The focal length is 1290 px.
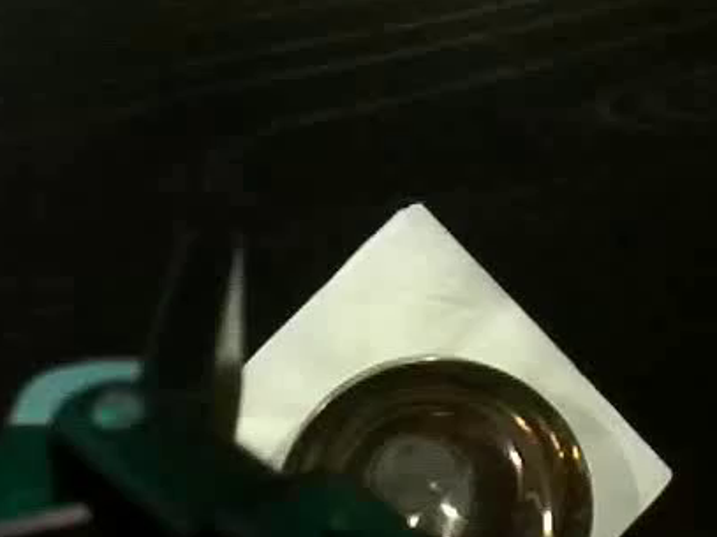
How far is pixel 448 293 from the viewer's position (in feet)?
1.76

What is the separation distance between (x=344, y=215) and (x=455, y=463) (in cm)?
10.9

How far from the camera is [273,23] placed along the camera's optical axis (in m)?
0.52

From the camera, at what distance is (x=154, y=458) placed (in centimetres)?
11.0

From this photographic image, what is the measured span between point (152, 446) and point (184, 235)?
16.34 inches

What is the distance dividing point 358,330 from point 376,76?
0.10 m

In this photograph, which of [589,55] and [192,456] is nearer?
[192,456]

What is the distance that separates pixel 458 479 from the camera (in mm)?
529

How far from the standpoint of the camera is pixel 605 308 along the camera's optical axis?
1.804ft

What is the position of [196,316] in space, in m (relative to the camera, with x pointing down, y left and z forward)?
(0.005, 0.017, 0.137)

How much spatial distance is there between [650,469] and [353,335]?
0.14 metres

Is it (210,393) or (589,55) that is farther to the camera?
(589,55)

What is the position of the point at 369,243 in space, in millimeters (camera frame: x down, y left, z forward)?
(-11, -4, 533)

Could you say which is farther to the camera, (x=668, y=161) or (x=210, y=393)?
(x=668, y=161)

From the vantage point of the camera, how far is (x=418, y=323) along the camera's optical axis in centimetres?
53.8

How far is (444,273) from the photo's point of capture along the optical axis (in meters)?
0.54

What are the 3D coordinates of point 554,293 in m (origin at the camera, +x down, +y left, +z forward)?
(0.010, -0.082, 0.546)

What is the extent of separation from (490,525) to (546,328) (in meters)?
0.08

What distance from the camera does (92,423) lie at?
0.11 meters

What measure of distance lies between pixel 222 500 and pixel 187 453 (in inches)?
0.54

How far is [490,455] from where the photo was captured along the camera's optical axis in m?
0.52
